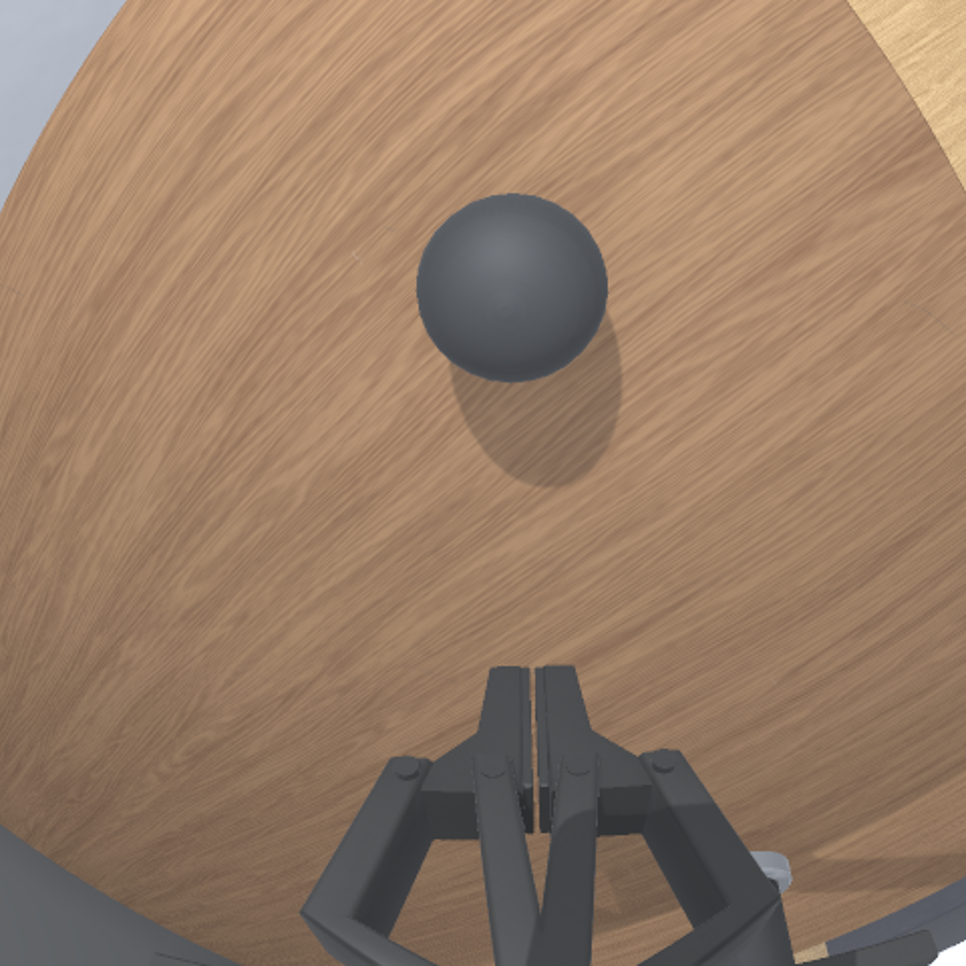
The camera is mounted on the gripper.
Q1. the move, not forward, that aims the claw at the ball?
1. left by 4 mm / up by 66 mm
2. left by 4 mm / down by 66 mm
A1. 1. left by 4 mm / up by 66 mm

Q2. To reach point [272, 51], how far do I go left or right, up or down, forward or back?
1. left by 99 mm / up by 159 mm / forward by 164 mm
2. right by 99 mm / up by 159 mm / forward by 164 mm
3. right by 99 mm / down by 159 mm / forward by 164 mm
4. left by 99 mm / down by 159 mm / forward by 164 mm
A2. 1. left by 99 mm / up by 159 mm / forward by 164 mm

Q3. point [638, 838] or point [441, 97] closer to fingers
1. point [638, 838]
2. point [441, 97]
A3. 2. point [441, 97]

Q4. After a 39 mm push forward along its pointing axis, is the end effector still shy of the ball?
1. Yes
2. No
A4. 1. Yes

